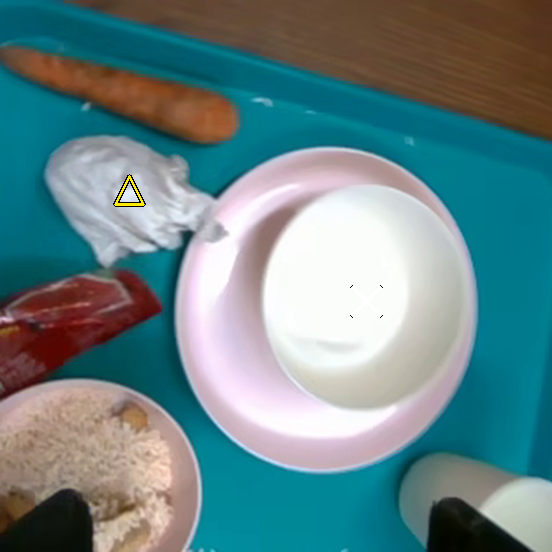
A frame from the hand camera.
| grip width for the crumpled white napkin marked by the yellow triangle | 0.06m |
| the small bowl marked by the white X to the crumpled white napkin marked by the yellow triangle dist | 0.16m |
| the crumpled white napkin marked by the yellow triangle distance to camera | 0.27m |
